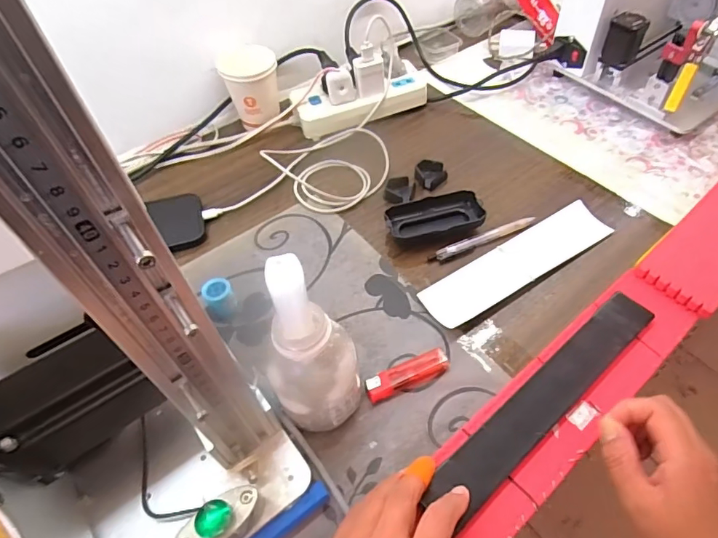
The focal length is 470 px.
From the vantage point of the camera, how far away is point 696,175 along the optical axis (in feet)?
1.88

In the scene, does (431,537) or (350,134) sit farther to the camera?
(350,134)

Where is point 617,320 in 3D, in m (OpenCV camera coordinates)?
(0.247, 0.050, 0.426)

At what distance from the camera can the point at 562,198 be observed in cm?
55.6

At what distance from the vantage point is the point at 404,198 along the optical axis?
566 millimetres

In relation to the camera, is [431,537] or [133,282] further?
[431,537]

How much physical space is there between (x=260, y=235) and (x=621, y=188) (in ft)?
1.47

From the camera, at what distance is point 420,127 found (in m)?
0.67

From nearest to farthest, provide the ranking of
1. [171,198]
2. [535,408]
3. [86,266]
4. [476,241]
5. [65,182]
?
[65,182]
[86,266]
[535,408]
[476,241]
[171,198]

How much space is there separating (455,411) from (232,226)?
336mm

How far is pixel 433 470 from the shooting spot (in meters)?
0.36

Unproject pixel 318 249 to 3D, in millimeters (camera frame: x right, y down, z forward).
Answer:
(-44, -23, 540)

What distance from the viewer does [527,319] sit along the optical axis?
0.46m

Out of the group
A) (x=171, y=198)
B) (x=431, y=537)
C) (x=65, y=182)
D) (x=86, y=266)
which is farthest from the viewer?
(x=171, y=198)

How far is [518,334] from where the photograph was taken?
1.484 feet

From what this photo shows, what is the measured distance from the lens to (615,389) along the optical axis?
39.4cm

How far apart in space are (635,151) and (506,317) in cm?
34.1

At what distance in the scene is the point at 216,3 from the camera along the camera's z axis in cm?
60.6

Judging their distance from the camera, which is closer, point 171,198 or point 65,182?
point 65,182

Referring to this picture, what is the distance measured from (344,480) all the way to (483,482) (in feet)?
0.36

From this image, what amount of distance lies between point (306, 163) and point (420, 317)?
0.900ft

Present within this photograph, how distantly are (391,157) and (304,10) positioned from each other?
0.24 meters

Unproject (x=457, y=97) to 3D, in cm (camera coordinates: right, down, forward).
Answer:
(15.1, -26.1, 70.2)
